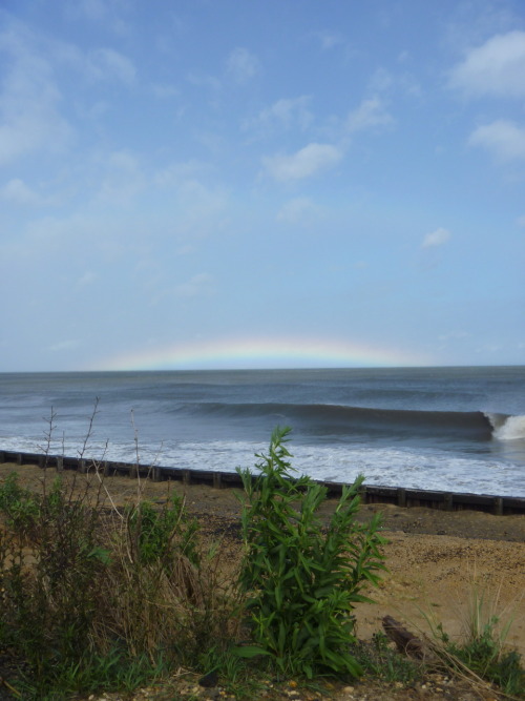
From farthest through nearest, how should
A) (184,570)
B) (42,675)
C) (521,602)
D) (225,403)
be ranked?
1. (225,403)
2. (521,602)
3. (184,570)
4. (42,675)

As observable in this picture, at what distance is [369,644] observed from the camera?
4215 mm

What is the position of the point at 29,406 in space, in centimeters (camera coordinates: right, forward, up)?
(-1976, 4934, -473)

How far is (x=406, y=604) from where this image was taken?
19.9 feet

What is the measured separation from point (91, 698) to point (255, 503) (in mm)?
1354

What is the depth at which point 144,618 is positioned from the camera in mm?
3621

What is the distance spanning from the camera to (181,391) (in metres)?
79.4

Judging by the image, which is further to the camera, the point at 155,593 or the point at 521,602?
the point at 521,602

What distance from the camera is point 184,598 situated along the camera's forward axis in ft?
12.9

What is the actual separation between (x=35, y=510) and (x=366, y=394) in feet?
204

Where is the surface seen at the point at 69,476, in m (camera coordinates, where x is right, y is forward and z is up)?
(-5.09, 15.34, -3.33)

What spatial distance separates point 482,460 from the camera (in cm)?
1900

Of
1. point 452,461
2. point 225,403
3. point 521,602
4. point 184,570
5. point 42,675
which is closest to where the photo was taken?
point 42,675

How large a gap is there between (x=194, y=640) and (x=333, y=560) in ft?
3.32

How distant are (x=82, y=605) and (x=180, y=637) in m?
0.66

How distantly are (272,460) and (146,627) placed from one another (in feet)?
4.29

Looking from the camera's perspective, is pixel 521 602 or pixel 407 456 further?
pixel 407 456

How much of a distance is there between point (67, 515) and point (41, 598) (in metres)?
0.50

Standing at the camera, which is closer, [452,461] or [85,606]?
[85,606]

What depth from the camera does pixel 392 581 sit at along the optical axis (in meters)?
6.73

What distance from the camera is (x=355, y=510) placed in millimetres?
3475

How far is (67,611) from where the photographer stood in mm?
3375

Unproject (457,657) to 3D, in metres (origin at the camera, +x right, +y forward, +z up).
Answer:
(1.20, 3.57, -1.89)
